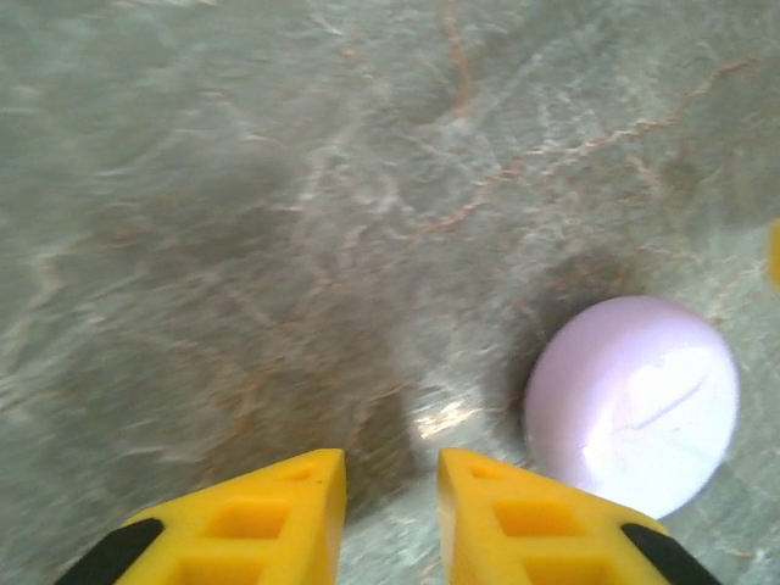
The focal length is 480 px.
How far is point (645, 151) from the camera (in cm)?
11.0
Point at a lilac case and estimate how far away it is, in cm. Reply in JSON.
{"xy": [634, 402], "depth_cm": 9.1}
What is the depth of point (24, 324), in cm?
7.3
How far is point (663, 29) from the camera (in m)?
0.11
